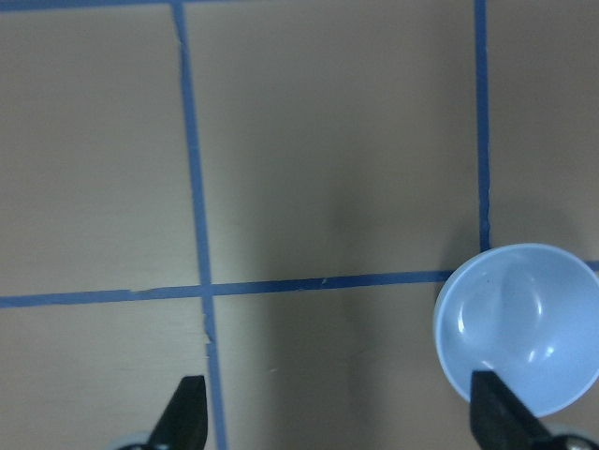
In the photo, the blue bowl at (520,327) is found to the right of the gripper.
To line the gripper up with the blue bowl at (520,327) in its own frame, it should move 17.5 centimetres to the right and 5.4 centimetres down.
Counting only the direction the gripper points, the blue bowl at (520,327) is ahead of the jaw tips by 21.1 centimetres.
